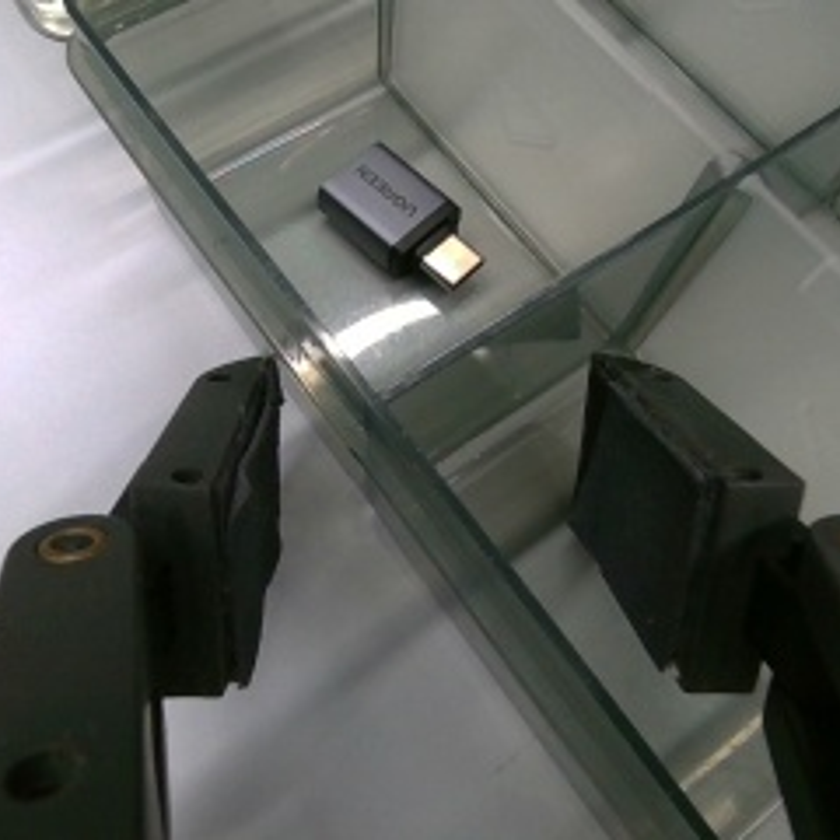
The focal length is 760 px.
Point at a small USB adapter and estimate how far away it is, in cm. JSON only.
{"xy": [393, 215], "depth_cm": 11.7}
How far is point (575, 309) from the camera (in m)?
0.08
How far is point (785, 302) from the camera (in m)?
0.09
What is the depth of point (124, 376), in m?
0.12
